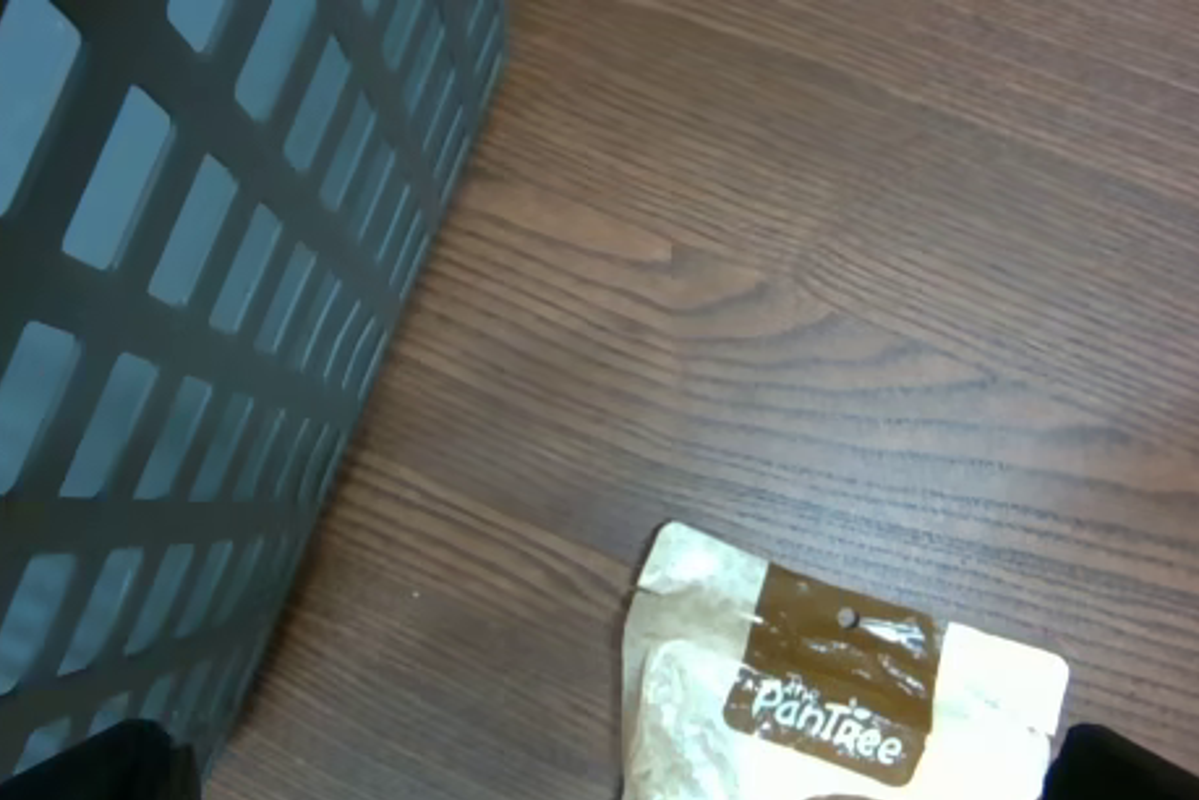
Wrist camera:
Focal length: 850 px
Is the brown label located at (834, 691)'s width under 1 in? Reply YES or NO. NO
the depth at the brown label located at (834, 691)? (Unit: inches) Just the number. 11.9
